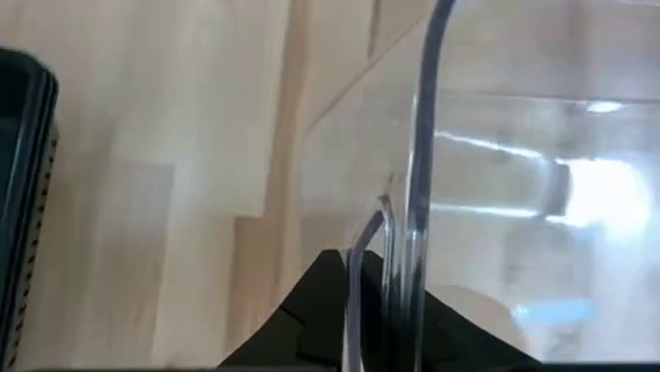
[INFO] lens-to-point at (159, 28) distance: 0.21 m.
[INFO] depth reading for the point at (95, 94): 0.20 m.
[INFO] the point at (349, 104) z-depth: 0.23 m.
[INFO] the point at (248, 295) vs the point at (500, 324) farther: The point at (500, 324).
[INFO] the point at (330, 169) depth from viewpoint: 0.22 m.
[INFO] the point at (519, 152) distance from lens: 0.25 m.
